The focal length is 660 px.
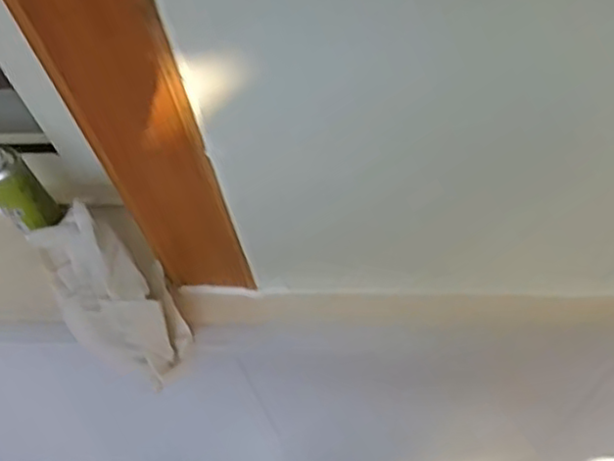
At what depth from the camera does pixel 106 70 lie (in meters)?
0.47

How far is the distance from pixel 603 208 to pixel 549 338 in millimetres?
355

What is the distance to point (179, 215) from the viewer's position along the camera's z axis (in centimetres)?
62.6

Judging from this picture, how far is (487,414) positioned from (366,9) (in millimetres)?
749

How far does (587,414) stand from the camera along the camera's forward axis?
1.12 metres

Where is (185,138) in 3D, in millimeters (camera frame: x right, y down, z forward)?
(-96, -71, 526)

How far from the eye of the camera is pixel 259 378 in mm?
1337

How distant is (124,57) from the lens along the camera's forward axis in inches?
17.92

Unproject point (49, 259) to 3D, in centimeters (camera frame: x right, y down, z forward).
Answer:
(-29.7, 3.5, 75.5)

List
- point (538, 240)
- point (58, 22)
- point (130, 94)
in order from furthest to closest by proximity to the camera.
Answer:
point (538, 240), point (130, 94), point (58, 22)

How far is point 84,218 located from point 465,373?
0.74 meters

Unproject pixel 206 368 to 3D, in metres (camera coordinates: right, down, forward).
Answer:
(-0.208, 0.286, 1.341)

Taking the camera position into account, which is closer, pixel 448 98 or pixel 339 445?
pixel 448 98

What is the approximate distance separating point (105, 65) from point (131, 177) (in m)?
0.14

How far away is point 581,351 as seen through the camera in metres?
1.00

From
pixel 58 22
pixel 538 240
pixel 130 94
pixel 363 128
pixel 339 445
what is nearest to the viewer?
pixel 58 22

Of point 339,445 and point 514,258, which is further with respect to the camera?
point 339,445

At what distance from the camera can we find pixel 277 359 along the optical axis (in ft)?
4.30

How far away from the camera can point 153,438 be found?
1396 millimetres

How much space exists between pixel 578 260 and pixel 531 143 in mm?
150

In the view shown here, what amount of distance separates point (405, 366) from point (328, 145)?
18.61 inches

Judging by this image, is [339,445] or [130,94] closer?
[130,94]

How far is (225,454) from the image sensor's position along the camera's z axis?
140.3cm
